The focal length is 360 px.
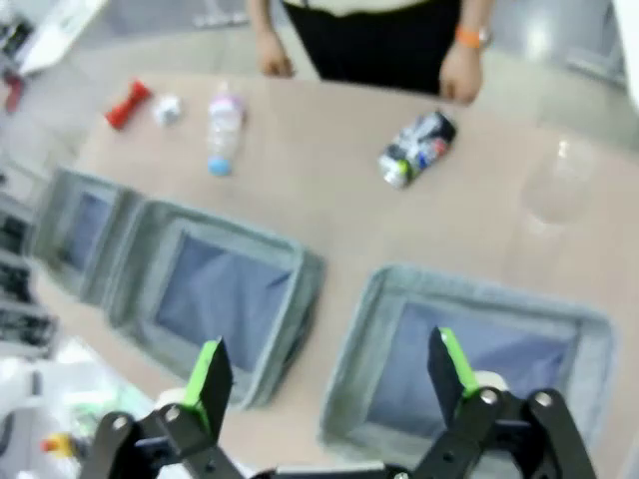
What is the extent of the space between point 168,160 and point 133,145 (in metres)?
0.14

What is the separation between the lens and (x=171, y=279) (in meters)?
0.55

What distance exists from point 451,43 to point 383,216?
37.6 centimetres

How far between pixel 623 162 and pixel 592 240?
150 millimetres

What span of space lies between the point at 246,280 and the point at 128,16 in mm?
4299

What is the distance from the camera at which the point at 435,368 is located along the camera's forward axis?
0.14 m

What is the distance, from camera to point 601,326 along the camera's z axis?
0.956ft

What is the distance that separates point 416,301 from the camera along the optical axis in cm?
42.0

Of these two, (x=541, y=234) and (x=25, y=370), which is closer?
(x=541, y=234)

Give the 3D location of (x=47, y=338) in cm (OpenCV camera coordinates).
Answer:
(-190.5, 64.2, 202.2)

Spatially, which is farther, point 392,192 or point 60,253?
point 60,253

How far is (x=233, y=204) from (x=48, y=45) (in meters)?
1.80

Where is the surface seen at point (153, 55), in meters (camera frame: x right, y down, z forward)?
(-1.370, -1.611, 2.543)

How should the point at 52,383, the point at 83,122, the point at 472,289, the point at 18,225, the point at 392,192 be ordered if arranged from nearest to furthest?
1. the point at 472,289
2. the point at 392,192
3. the point at 52,383
4. the point at 18,225
5. the point at 83,122

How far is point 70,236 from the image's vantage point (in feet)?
2.25

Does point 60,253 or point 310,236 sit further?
point 60,253

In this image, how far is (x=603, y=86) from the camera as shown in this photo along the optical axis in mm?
1186

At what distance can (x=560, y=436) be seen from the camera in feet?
0.24

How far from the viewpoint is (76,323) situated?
24.35 inches

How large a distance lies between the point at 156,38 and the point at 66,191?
2.86 meters

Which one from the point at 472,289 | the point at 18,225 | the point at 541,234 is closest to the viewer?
the point at 472,289

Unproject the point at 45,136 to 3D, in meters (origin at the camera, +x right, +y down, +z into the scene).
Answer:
(-2.413, -0.992, 2.490)

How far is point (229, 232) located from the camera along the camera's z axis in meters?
0.53
